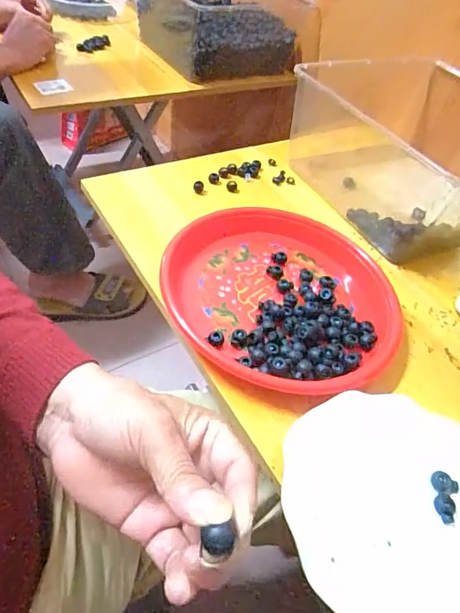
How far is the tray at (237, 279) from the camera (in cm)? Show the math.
Endpoints: (162, 298), (398, 299)
True span ≈ 25.7 cm
Span in the image = √((398 - 162)² + (299 - 298)²) = 236 px
Focal length ≈ 430 px
Distance from the camera = focal length · true span / span in the image = 430 · 25.7 / 236 = 46.8 cm
